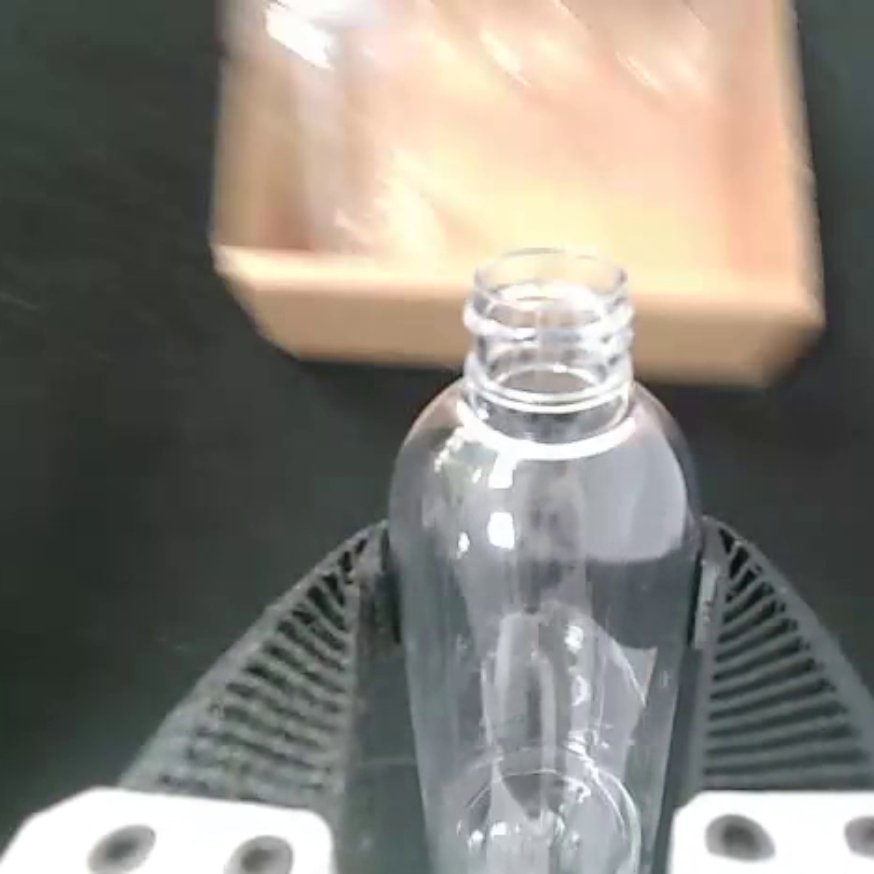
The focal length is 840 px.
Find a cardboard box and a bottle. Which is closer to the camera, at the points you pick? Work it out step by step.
Cardboard box: at (733, 321), depth ≈ 24.6 cm
Bottle: at (543, 526), depth ≈ 11.1 cm
Compare the depths: 11.1 < 24.6
Closer: bottle
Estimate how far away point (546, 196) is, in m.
0.293
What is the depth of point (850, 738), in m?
0.090
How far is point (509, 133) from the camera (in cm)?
29.7
